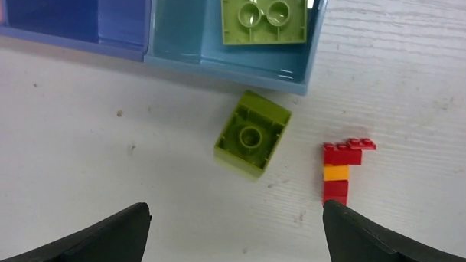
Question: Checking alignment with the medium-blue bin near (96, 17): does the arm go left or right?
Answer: Left

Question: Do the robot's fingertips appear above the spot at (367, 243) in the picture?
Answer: Yes

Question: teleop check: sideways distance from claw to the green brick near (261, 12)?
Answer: Right: 0.014 meters

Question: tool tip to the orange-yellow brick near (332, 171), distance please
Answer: 0.081 meters

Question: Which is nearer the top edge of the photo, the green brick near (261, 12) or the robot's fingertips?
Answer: The green brick near (261, 12)

